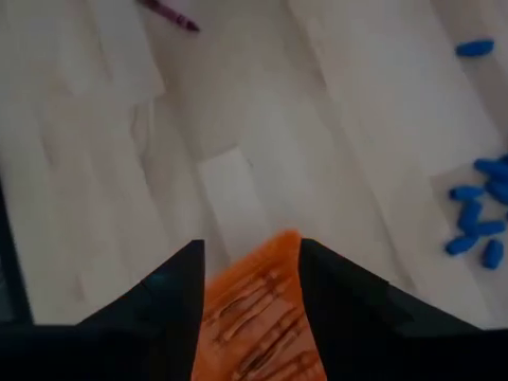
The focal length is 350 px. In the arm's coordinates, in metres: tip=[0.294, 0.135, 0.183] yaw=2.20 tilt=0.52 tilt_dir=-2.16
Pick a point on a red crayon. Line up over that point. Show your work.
Red crayon: at (173, 19)
Going straight down, the gripper lands at: (271, 242)
Gap right in the picture ≈ -0.097 m
Gap up in the picture ≈ 0.217 m
Picture right, in the arm's axes = (cos(yaw), sin(yaw)) = (cos(2.20), sin(2.20)) = (-0.589, 0.808)
Picture up, in the arm's axes = (-sin(yaw), cos(yaw)) = (-0.808, -0.589)
Move = gap right × picture right + gap up × picture up = -0.097 × (-0.589, 0.808) + 0.217 × (-0.808, -0.589) = (-0.118, -0.206) m
Target = tip + move = (0.294, 0.135) + (-0.118, -0.206) = (0.176, -0.071) m
Length of the move = √((-0.118)² + (-0.206)²) = 0.237 m
Lined up before the move (within 0.02 m)? 0.237 ≥ 0.02, so no
